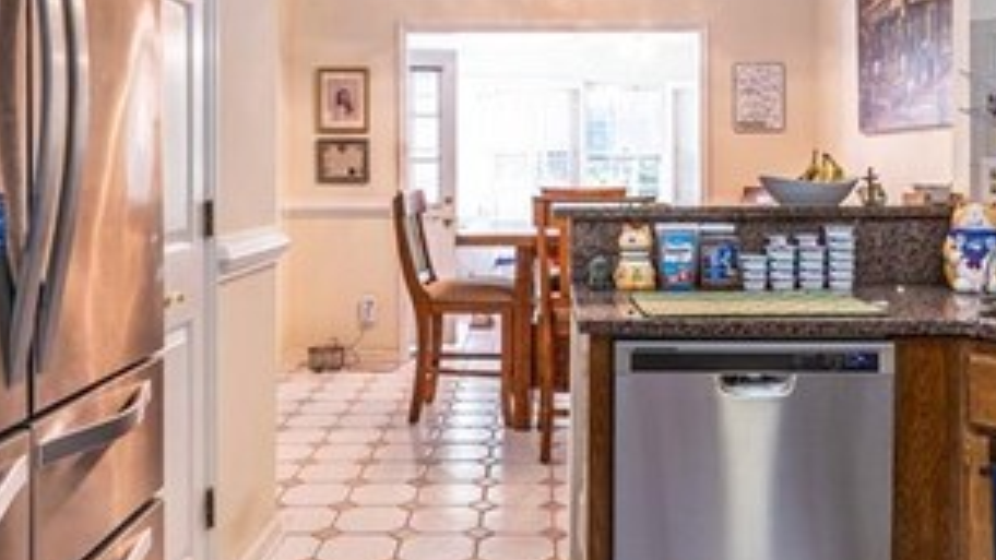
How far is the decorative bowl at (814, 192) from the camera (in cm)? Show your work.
Edge pixels: (760, 183), (856, 186)
Real size ≈ 26.3 cm
Apparent size = sqrt((856 - 760)^2 + (186 - 183)^2) = 96 px
Focal length ≈ 950 px
Distance from the camera = focal length * real size / apparent size = 950 * 26.3 / 96 = 260.3 cm
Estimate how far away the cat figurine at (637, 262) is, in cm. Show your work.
Edge pixels: (634, 223), (633, 293)
Real size ≈ 17.8 cm
Apparent size = sqrt((634 - 633)^2 + (293 - 223)^2) = 70 px
Distance from the camera = focal length * real size / apparent size = 950 * 17.8 / 70 = 241.6 cm
